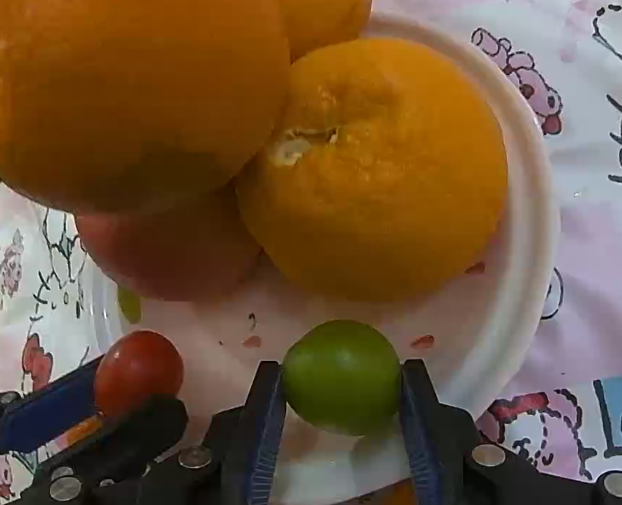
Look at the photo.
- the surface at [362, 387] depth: 10.7 centimeters
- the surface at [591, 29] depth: 13.8 centimeters
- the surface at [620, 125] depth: 12.8 centimeters
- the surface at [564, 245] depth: 12.9 centimeters
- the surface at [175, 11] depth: 6.5 centimeters
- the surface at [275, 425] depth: 10.0 centimeters
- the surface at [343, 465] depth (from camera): 12.5 centimeters
